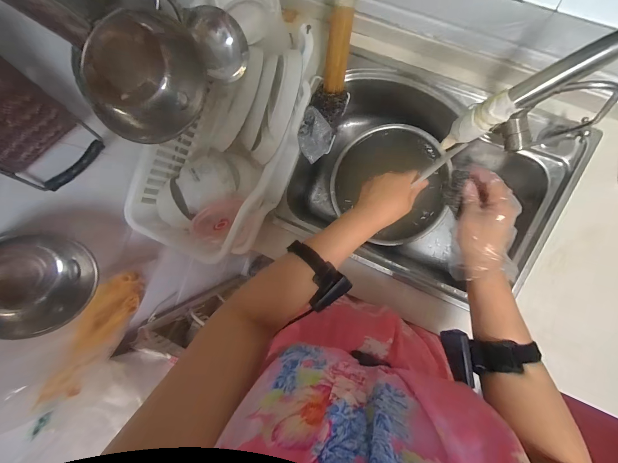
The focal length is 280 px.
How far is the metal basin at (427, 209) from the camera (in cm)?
75.7
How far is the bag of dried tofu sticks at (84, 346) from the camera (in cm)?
53.0
